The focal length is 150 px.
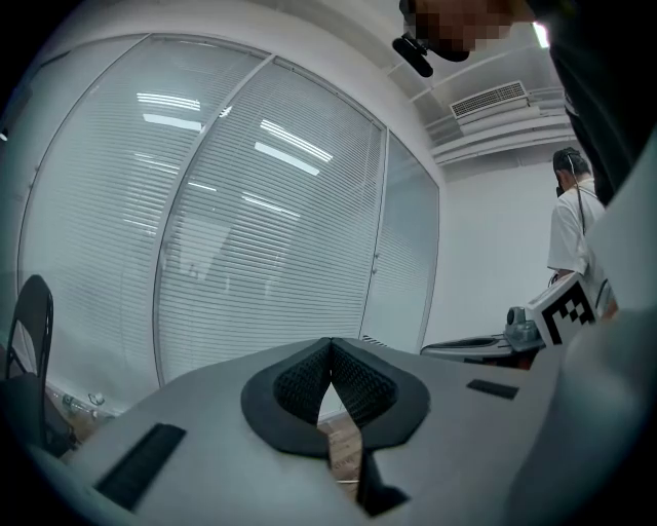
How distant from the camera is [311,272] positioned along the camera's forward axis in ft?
2.558

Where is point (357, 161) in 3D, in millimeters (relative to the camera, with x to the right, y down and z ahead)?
(188, -675, 930)

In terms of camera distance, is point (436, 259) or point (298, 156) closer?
point (298, 156)

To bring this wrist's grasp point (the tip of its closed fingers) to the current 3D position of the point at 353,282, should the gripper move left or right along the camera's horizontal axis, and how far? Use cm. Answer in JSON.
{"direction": "right", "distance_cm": 13.6}

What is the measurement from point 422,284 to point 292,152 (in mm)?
1550

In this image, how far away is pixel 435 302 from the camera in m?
1.591

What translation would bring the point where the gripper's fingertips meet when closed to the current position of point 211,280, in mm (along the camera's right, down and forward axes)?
(-486, 24, 430)

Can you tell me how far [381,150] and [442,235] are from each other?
132.0 cm

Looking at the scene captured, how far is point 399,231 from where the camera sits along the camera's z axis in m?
1.167

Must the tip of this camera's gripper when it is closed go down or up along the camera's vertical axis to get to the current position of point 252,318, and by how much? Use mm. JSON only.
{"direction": "down", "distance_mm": 203}

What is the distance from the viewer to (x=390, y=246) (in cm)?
110.4

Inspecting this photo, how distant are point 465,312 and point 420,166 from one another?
1.719 meters

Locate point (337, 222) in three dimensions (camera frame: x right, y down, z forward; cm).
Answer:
(4.2, -22.2, 85.3)

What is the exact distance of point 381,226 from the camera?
103.7cm

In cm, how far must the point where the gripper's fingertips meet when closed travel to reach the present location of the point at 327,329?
80.3

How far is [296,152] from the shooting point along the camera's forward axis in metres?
0.706

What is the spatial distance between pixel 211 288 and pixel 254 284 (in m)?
0.177

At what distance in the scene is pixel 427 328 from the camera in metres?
1.547

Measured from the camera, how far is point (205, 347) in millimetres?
513

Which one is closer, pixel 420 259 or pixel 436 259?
pixel 420 259

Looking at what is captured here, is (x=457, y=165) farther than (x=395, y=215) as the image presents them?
Yes

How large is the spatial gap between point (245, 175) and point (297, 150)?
0.309 metres

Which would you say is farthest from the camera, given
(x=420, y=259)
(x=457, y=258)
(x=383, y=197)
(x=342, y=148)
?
(x=457, y=258)

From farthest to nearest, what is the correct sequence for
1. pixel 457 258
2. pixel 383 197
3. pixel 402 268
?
pixel 457 258
pixel 402 268
pixel 383 197

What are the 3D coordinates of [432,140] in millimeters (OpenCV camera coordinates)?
(1521, -1803, 1689)

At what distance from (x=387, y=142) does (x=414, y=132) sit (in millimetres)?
793

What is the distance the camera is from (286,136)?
67.0 cm
